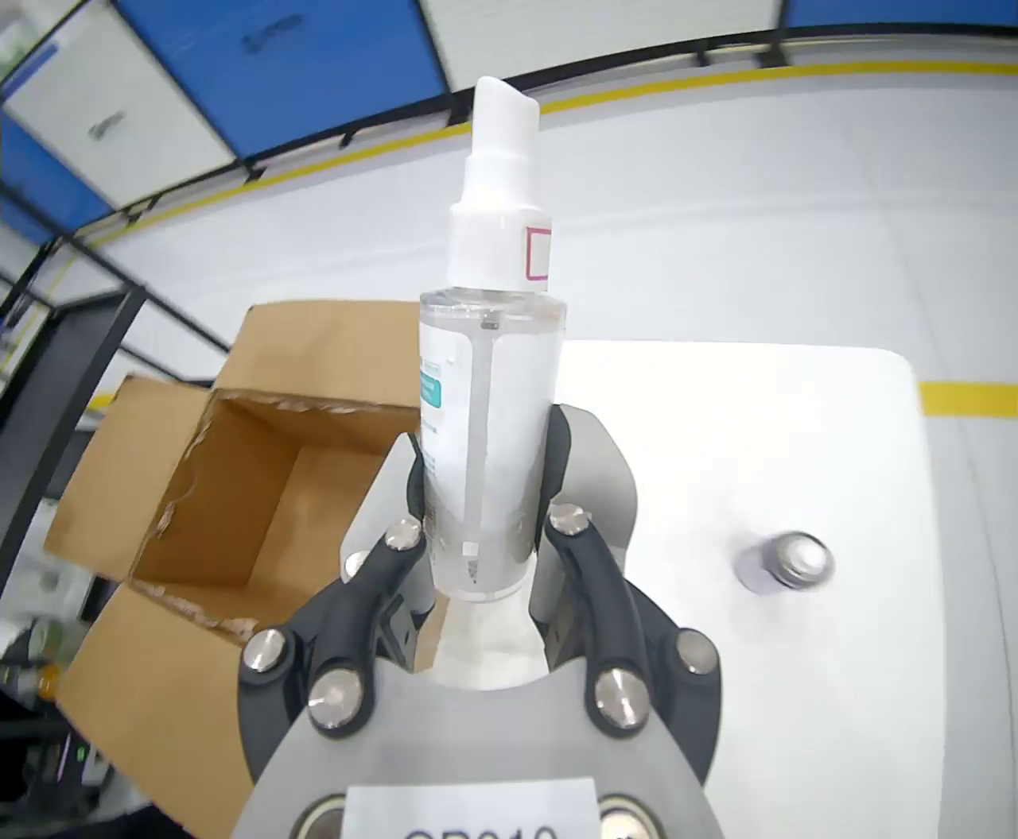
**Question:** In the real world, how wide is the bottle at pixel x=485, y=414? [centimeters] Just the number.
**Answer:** 3.6

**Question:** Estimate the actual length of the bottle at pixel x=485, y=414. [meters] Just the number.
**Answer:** 0.140

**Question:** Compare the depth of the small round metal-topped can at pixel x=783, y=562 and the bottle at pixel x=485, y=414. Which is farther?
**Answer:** small round metal-topped can

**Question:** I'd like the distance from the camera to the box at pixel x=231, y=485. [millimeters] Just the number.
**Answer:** 481

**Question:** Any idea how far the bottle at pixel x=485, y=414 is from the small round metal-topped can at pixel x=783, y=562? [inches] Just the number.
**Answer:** 12.3

